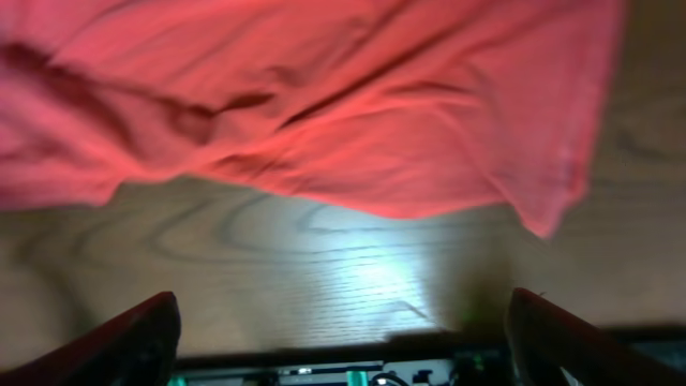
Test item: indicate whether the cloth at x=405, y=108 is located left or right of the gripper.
right
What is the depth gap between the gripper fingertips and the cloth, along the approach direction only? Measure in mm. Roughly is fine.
260
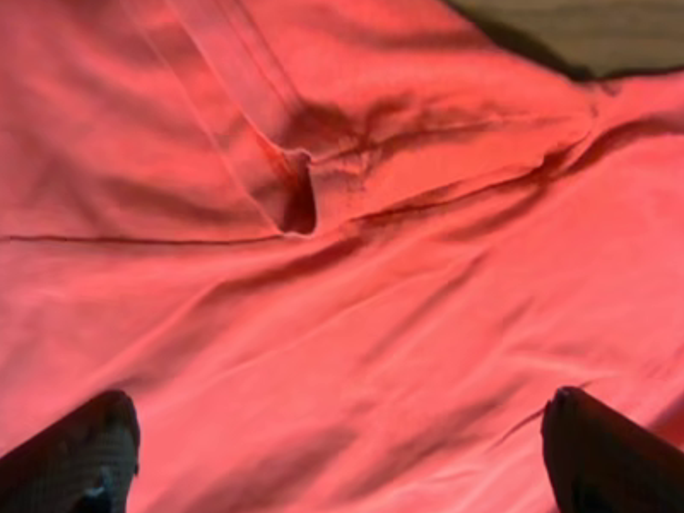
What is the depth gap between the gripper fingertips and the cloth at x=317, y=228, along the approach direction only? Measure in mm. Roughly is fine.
101
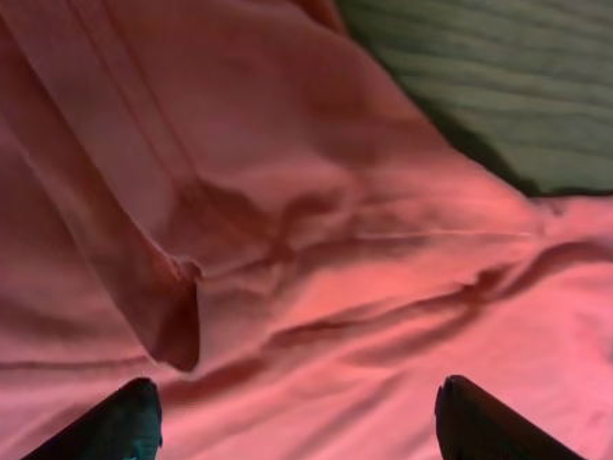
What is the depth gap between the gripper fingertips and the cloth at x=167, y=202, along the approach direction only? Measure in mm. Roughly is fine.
31
